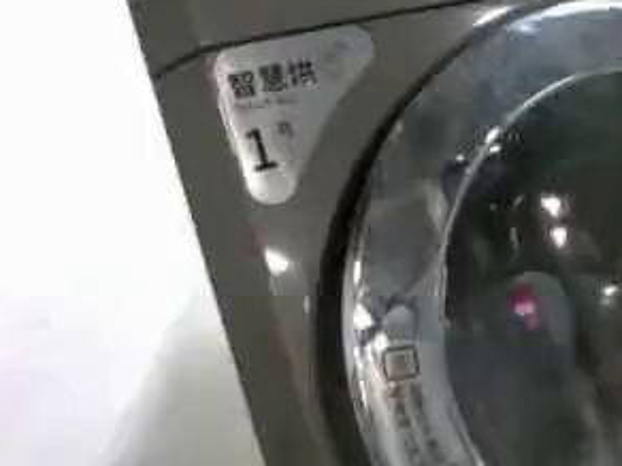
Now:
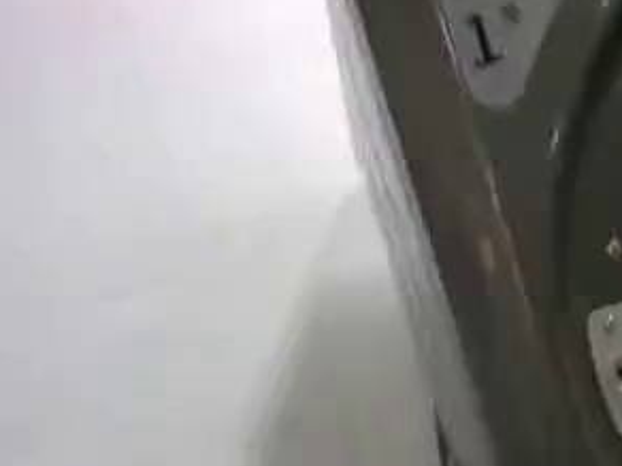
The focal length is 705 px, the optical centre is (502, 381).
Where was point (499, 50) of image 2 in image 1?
[274, 158]
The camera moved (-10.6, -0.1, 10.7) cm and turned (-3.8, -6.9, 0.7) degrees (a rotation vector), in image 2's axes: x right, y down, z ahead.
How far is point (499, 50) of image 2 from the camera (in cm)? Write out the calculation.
Match in image 1: (274, 158)
Lens distortion: small
With the camera's turn undone = (274, 158) rotated by (3.8, 6.9, -0.7) degrees = (358, 116)
Disparity in x = 358 − 499 = -141 px
Pixels from centre = 358 − 502 = -144 px
Depth = (focal length × move right − pixels from centre × move ahead) / disparity = (705 × (-10.6) − (-144) × 10.7) / (-141) = (-7473 − (-1540.8)) / (-141) = -5932.2 / (-141) = 42.1 cm
